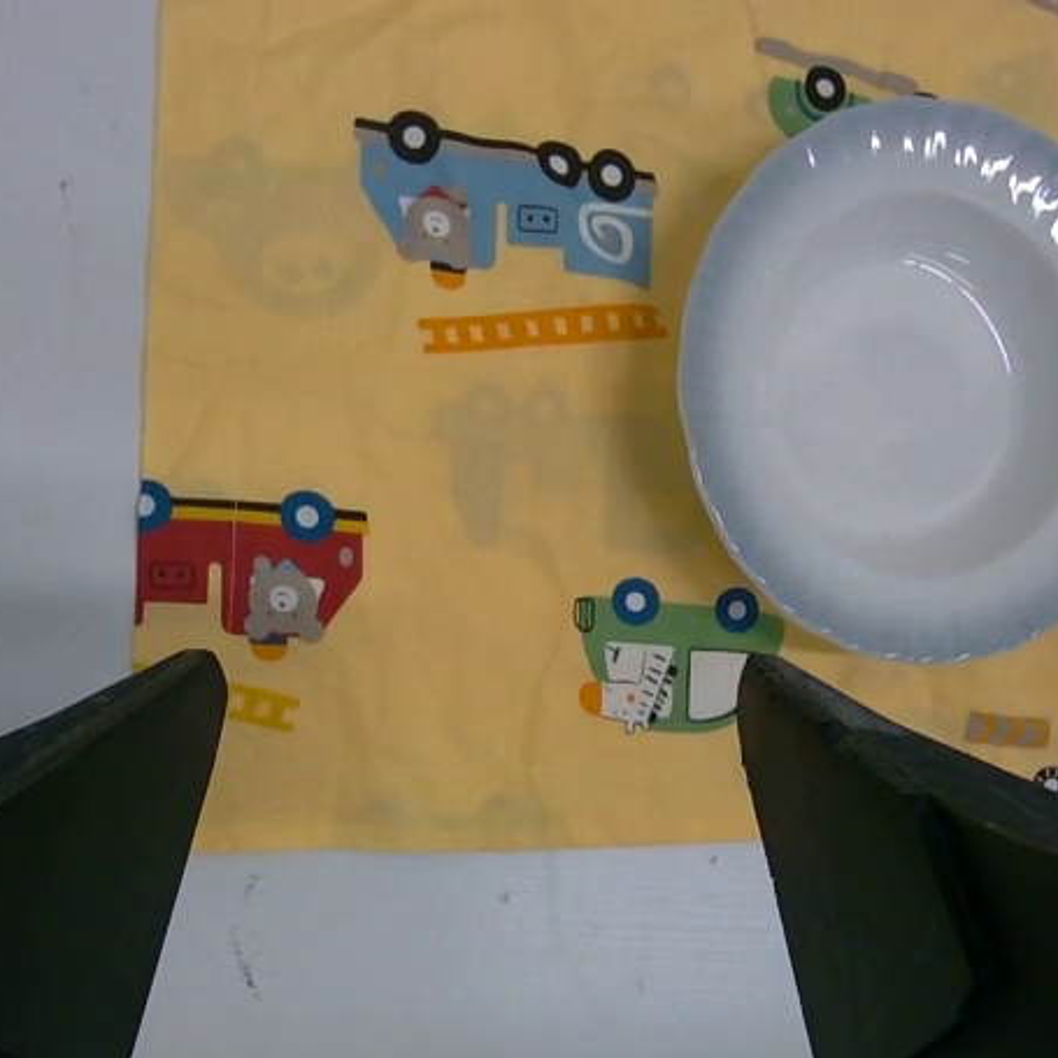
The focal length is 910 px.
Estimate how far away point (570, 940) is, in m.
0.346
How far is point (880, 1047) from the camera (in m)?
0.093
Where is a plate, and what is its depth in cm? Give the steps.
Position in the image: (931, 359)
Edges: (926, 98), (926, 661)
Size in the image = 661 - 98 = 563 px
Actual size ≈ 20.3 cm
Distance = focal length * actual size / size in the image = 910 * 20.3 / 563 = 32.8 cm
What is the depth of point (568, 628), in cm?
34.0
